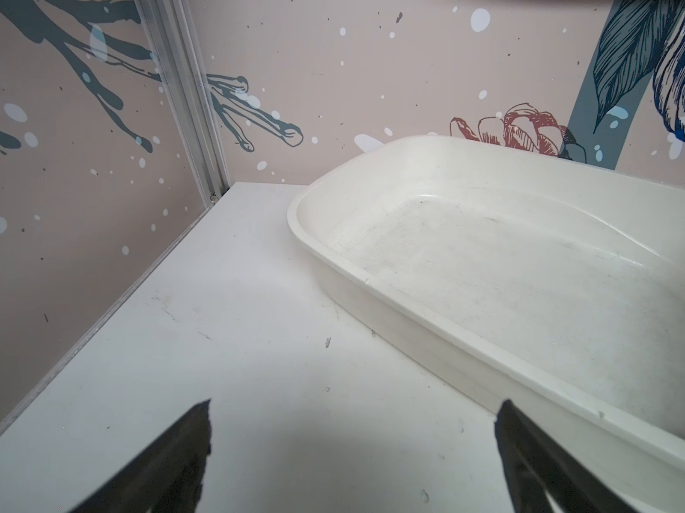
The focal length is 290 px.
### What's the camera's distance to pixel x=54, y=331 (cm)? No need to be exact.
roughly 29 cm

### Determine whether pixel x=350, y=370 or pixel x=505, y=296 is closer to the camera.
pixel x=350, y=370

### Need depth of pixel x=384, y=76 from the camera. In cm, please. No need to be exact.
roughly 39 cm

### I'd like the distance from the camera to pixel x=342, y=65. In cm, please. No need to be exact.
roughly 39 cm

